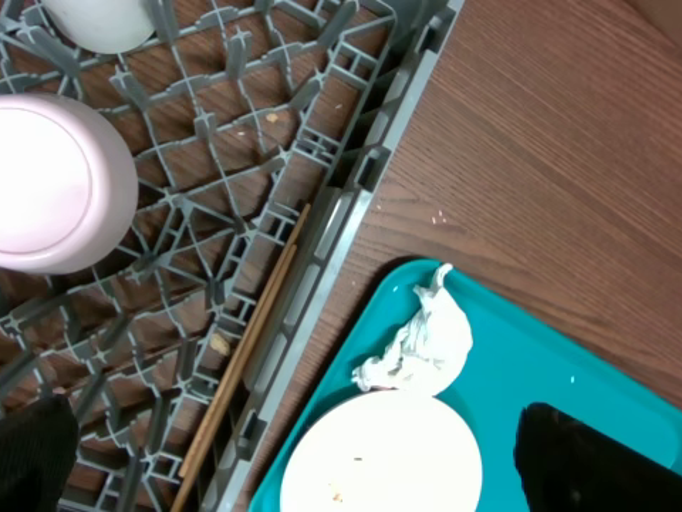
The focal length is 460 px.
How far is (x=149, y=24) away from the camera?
30.5cm

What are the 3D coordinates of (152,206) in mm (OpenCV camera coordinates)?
(-142, -37, 336)

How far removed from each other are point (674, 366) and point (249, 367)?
448 millimetres

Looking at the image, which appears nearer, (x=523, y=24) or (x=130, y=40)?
(x=130, y=40)

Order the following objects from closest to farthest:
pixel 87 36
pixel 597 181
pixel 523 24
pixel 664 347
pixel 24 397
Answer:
pixel 87 36, pixel 24 397, pixel 523 24, pixel 597 181, pixel 664 347

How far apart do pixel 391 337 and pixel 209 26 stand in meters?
0.294

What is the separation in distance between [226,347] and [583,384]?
354 millimetres

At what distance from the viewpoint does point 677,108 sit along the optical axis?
474 millimetres

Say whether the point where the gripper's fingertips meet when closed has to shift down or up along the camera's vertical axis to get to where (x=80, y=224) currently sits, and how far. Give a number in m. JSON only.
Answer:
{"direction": "up", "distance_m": 0.053}

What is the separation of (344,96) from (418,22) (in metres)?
0.077

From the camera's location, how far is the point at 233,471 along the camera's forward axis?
0.289 meters

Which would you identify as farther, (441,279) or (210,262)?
(441,279)

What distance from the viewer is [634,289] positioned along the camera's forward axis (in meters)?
0.486

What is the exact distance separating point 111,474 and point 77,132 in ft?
0.878

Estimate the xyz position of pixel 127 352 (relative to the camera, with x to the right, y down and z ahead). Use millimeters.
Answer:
(-169, 76, 350)

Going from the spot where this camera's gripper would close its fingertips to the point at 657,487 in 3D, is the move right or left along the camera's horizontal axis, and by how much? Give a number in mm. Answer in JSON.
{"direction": "right", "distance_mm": 52}

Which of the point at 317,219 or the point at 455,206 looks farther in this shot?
the point at 455,206

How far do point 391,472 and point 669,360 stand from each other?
320mm

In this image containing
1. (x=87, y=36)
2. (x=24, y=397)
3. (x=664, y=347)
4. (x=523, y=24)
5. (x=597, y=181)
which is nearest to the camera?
(x=87, y=36)

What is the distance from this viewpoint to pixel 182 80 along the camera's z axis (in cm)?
33.5

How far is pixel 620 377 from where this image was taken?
0.480 m

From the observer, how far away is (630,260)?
18.94 inches

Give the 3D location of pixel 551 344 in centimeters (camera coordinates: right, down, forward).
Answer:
(19.9, 8.5, 45.8)

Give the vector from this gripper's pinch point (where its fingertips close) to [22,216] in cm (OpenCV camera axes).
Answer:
(-17.1, -5.6, 15.0)

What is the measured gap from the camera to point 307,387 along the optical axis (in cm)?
40.3

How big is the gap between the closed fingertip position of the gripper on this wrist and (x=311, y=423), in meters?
0.329

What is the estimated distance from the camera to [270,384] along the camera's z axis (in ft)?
0.966
